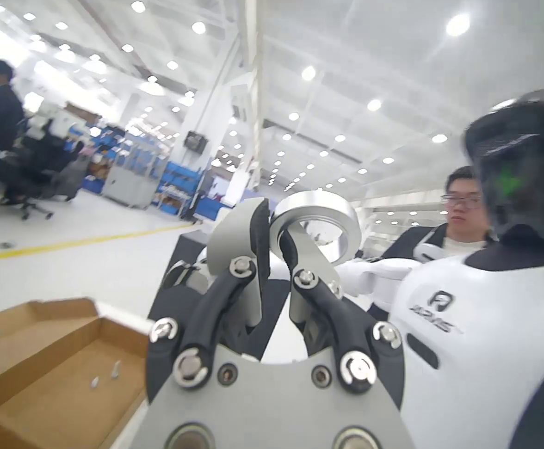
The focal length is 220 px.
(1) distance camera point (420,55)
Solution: 372.0 cm
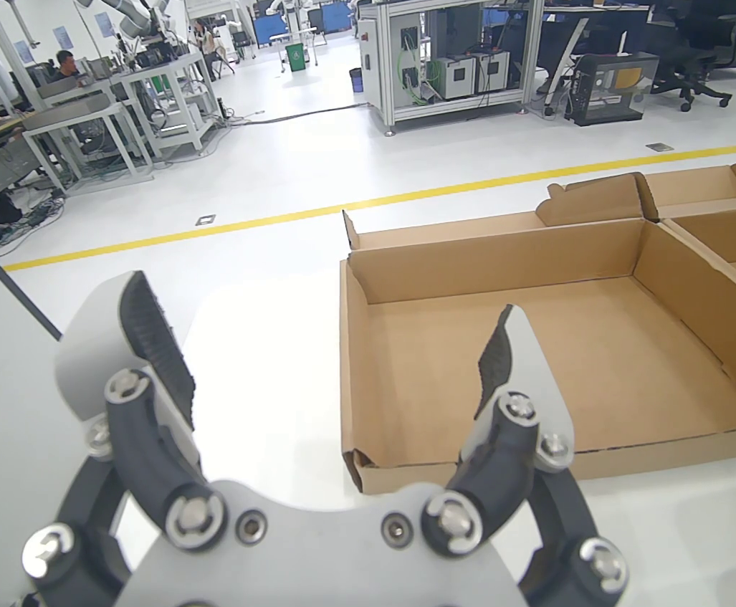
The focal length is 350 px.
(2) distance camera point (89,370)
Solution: 7.4 cm
